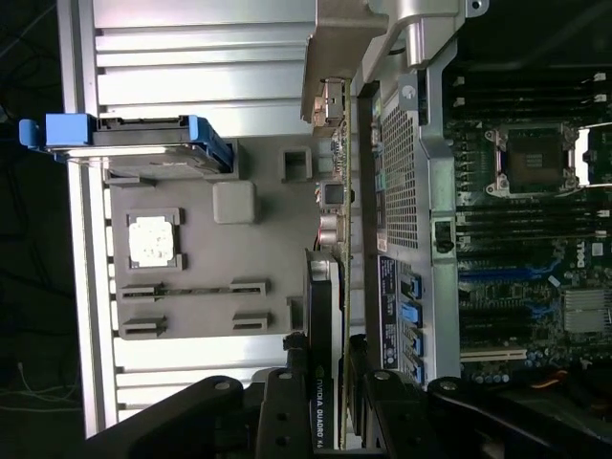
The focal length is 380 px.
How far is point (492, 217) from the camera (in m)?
0.39
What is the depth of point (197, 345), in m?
0.41
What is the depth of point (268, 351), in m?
0.41
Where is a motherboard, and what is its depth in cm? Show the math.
Position in the image: (534, 224)
Edges: (528, 73), (528, 368)
Size in pixels = 368 - 73 = 295 px
True size ≈ 30.6 cm
Depth = focal length · true size / size in pixels = 380 · 30.6 / 295 = 39.4 cm
